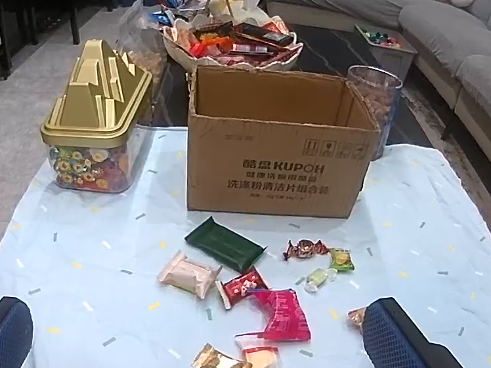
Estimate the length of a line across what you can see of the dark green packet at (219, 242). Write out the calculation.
Actual size ≈ 9.0 cm
Endpoints: (194, 228), (255, 263)
Size in pixels = √((255 - 194)² + (263 - 228)²) = 70 px
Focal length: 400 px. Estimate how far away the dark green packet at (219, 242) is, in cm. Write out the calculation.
Distance = focal length · actual size / size in pixels = 400 · 9.0 / 70 = 51.4 cm
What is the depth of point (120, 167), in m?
0.564
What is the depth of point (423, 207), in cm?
57.2
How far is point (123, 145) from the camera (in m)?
0.550
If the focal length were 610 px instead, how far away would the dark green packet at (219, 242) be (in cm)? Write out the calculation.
Distance = focal length · actual size / size in pixels = 610 · 9.0 / 70 = 78.4 cm
